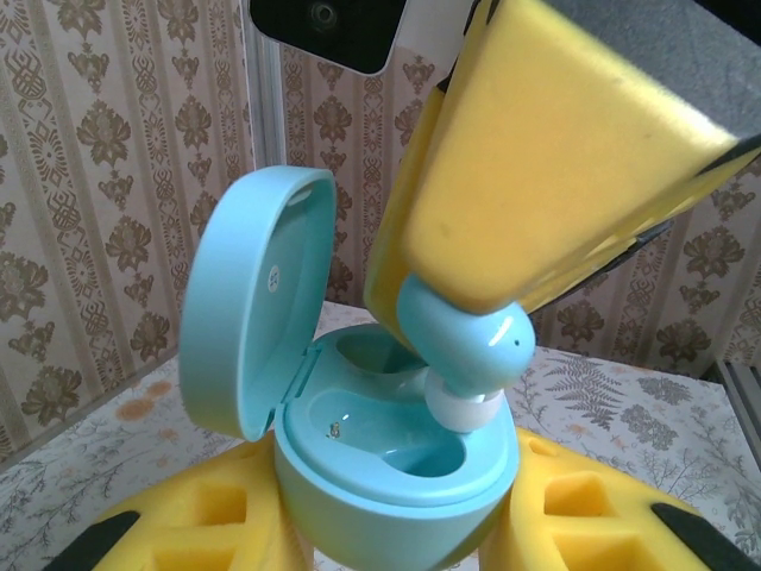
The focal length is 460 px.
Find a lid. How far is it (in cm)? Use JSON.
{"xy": [250, 292], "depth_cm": 5.9}
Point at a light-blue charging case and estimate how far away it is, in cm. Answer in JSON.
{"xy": [387, 490], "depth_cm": 6.3}
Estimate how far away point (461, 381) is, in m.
0.064
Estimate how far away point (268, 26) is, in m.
0.129
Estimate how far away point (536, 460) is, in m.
0.075
